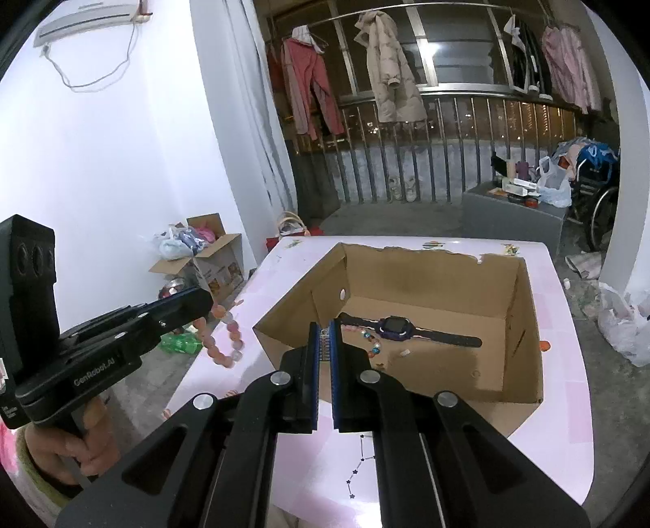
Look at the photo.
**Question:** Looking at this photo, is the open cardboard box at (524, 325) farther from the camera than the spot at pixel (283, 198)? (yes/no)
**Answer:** no

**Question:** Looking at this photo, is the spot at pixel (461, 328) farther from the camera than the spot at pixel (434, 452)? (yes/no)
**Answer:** yes

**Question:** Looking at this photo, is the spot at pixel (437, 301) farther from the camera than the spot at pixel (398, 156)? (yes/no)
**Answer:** no

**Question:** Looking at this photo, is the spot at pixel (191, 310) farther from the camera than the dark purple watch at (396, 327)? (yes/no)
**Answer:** no

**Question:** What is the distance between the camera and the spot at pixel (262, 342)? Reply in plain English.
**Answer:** Approximately 28.3 centimeters.

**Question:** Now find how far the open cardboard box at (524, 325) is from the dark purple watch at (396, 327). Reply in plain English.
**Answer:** Estimated: 19.0 centimeters.

